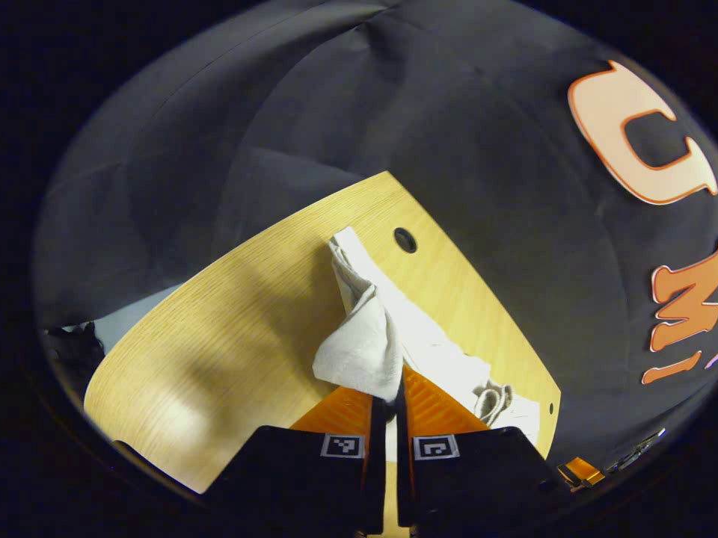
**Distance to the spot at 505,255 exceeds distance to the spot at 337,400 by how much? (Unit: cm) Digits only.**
36.7

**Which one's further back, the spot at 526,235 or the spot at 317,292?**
spot at 526,235

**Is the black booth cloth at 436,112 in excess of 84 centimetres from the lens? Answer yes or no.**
no

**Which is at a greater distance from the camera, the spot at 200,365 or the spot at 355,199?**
spot at 355,199

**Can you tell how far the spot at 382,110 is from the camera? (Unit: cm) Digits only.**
35.4

